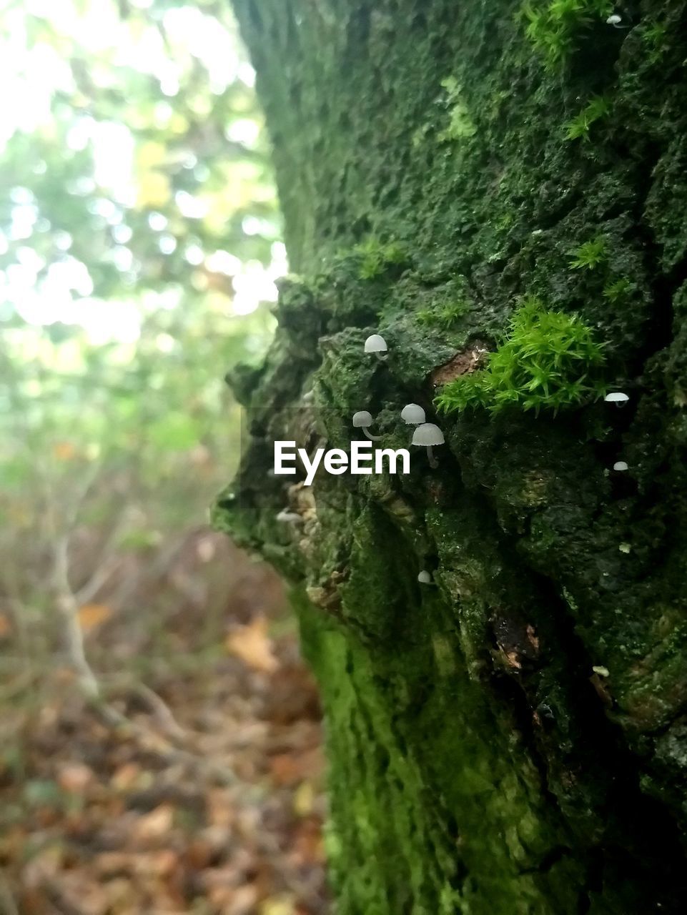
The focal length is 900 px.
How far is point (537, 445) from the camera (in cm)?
25.7
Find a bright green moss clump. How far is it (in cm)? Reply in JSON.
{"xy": [533, 366], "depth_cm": 25.1}
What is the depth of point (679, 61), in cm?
23.8
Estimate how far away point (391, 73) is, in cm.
33.2
